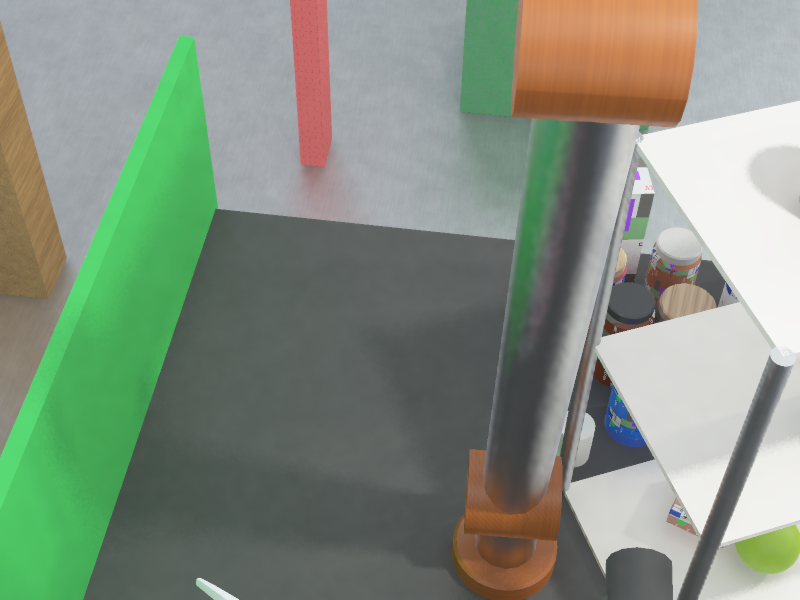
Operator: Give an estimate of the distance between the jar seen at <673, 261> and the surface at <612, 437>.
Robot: 0.25m
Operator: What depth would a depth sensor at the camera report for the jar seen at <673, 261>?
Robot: 1.61m
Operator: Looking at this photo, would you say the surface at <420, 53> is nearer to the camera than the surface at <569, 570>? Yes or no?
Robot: no
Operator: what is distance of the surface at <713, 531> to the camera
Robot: 1.08m
